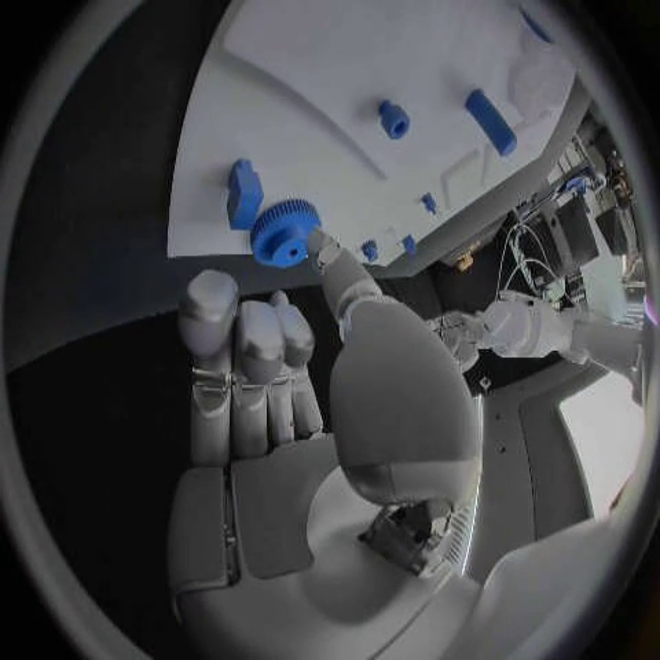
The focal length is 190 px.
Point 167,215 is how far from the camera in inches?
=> 3.3
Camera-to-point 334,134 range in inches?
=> 3.4
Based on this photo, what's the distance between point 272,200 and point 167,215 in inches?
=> 2.9
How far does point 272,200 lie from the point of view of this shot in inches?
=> 4.6
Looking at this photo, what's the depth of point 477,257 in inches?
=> 80.4
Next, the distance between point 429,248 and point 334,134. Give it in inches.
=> 18.0
